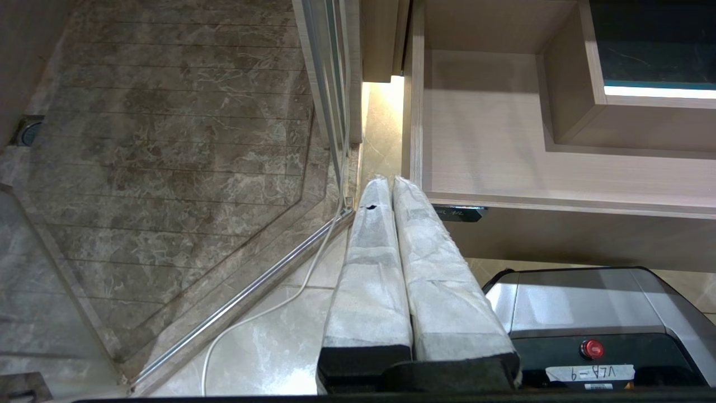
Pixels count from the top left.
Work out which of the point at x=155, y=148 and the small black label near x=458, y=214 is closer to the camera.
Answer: small black label near x=458, y=214
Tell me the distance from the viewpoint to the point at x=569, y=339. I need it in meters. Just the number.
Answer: 0.488
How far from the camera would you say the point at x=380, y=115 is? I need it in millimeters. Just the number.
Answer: 862
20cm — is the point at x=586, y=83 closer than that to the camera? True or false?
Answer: False
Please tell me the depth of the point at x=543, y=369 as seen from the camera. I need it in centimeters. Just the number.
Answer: 48.4
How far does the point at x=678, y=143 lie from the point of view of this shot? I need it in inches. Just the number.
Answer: 22.4
